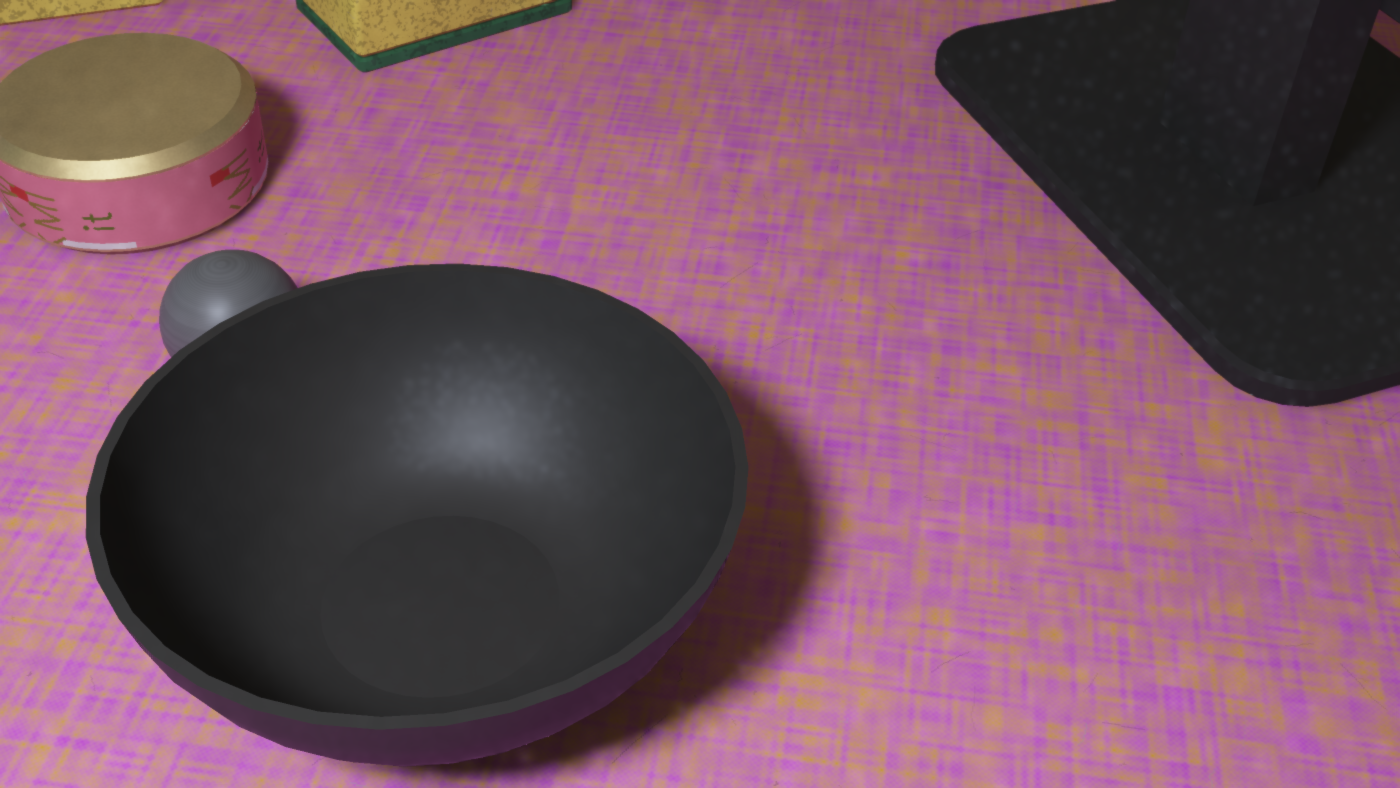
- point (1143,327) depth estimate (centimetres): 49.1
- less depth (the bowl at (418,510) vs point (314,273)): bowl at (418,510)
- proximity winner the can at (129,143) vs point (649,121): can at (129,143)
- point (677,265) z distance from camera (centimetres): 50.6
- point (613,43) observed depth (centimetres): 60.8
